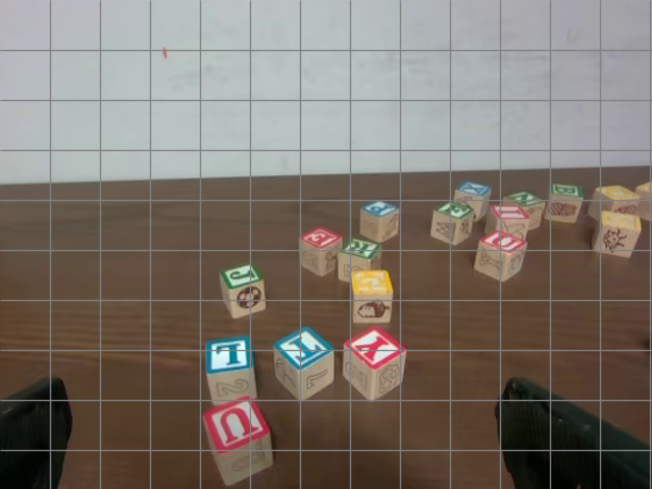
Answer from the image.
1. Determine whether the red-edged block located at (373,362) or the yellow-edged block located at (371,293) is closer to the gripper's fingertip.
red-edged block
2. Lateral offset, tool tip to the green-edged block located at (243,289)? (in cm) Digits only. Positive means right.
-2.9
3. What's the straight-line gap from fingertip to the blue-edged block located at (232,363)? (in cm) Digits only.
19.7
